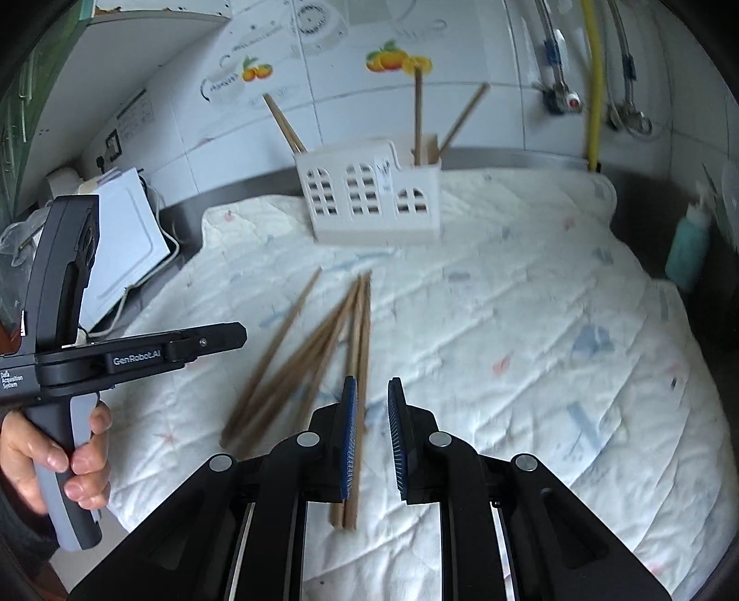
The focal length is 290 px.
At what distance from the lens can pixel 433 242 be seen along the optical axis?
362 millimetres

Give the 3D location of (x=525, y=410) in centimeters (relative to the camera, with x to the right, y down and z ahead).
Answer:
(10.7, 6.5, 16.4)

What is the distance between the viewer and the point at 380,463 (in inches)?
6.28

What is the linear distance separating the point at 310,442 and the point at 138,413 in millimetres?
266

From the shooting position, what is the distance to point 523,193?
0.355m

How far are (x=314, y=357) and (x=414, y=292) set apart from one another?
120mm

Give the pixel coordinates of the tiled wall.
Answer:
(462, 27)

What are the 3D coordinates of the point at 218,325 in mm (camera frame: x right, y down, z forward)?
(-102, 8, 175)

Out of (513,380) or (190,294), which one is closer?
(513,380)

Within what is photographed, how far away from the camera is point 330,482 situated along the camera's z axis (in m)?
0.064

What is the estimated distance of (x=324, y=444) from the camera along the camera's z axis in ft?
0.248

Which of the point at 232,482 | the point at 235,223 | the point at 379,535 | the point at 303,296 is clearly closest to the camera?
the point at 232,482

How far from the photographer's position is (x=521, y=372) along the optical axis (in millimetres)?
190

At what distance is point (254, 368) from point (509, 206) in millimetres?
406

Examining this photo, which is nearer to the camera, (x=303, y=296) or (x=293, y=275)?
(x=303, y=296)

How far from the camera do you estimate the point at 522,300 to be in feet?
0.823

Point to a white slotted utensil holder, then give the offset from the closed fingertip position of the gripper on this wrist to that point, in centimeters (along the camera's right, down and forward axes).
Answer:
(369,198), offset (0.0, -18.4, 21.3)

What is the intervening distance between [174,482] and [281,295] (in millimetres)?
235

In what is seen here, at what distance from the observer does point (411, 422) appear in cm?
9.1
